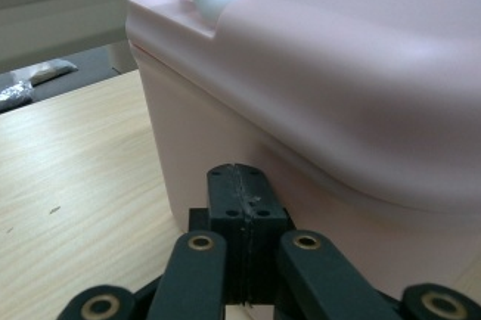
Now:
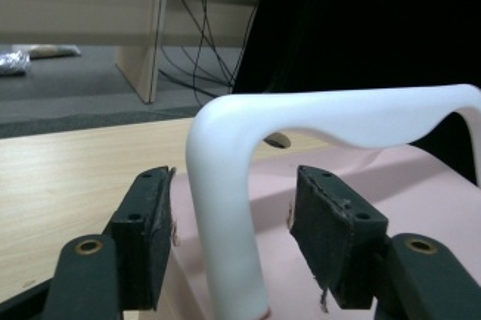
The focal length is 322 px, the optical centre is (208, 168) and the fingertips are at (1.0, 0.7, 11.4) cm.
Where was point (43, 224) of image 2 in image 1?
[58, 164]
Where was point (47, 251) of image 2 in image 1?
[67, 182]
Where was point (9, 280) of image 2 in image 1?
[33, 212]
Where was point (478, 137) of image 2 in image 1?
out of view
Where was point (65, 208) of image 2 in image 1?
[76, 147]
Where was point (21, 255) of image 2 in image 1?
[42, 191]
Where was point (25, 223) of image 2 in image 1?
[42, 166]
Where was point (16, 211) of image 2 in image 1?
[31, 160]
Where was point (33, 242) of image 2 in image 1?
[52, 179]
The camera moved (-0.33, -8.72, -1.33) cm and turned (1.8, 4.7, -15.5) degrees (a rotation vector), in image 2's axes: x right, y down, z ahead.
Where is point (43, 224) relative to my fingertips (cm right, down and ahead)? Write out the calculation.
Same point in image 1: (58, 164)
Lens distortion: small
With the camera's turn undone = (58, 164) rotated by (-1.8, -4.7, 15.5) degrees = (31, 129)
Disparity in y = 129 - 224 = -95 px
Pixels from centre = 129 - 168 = -39 px
Depth = (focal length * move down - pixels from centre * move ahead) / disparity = (322 * (-8.72) - (-39) * (-1.33)) / (-95) = (-2807.84 - 51.87) / (-95) = -2859.71 / (-95) = 30.1 cm
Right of the camera = (x - centre x) * depth / focal length = (43 - 208) * 30.1 / 322 = -15.4 cm
Down from the camera = (y - centre y) * depth / focal length = (224 - 168) * 30.1 / 322 = 5.2 cm
From the fingertips = (right, down, depth) - fingertips = (-15.4, 5.2, 30.1) - (1.0, 0.7, 11.4) = (-16.4, 4.5, 18.7) cm
Is that point where the fingertips would close? no
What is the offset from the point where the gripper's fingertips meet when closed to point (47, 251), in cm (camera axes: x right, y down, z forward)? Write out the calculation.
Same point in image 1: (67, 182)
Lens distortion: small
With the camera's turn undone = (67, 182) rotated by (-1.8, -4.7, 15.5) degrees = (35, 149)
Disparity in y = 149 - 251 = -102 px
Pixels from centre = 149 - 168 = -19 px
Depth = (focal length * move down - pixels from centre * move ahead) / disparity = (322 * (-8.72) - (-19) * (-1.33)) / (-102) = (-2807.84 - 25.27) / (-102) = -2833.11 / (-102) = 27.8 cm
Right of the camera = (x - centre x) * depth / focal length = (47 - 208) * 27.8 / 322 = -13.9 cm
Down from the camera = (y - centre y) * depth / focal length = (251 - 168) * 27.8 / 322 = 7.2 cm
From the fingertips = (right, down, depth) - fingertips = (-13.9, 7.2, 27.8) - (1.0, 0.7, 11.4) = (-14.9, 6.5, 16.4) cm
Is that point where the fingertips would close? no
